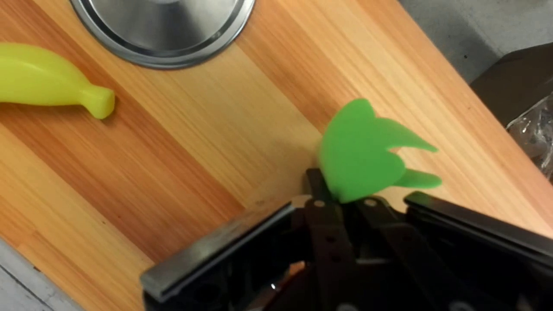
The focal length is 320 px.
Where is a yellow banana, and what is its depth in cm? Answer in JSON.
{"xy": [43, 81], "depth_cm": 15.2}
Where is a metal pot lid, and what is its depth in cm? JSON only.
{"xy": [164, 33], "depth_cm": 16.8}
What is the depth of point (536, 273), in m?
0.093
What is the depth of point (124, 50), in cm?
16.8
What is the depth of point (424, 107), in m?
0.181
